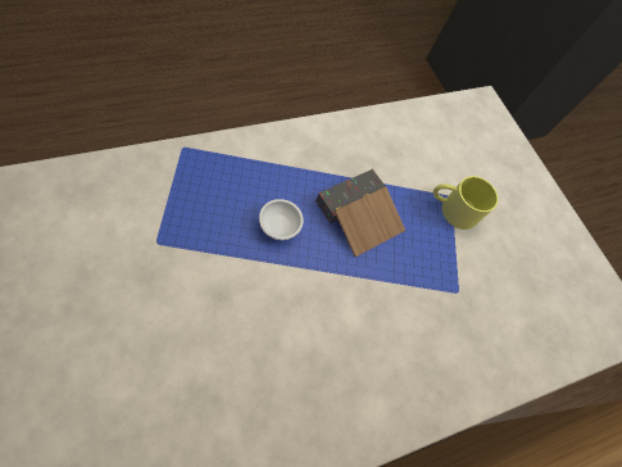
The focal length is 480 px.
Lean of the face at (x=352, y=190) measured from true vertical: 90°
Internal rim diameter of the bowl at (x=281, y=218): 7.3 centimeters
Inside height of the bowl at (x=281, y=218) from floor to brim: 2.4 centimeters
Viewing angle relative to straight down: 28°
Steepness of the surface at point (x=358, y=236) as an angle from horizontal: 23°
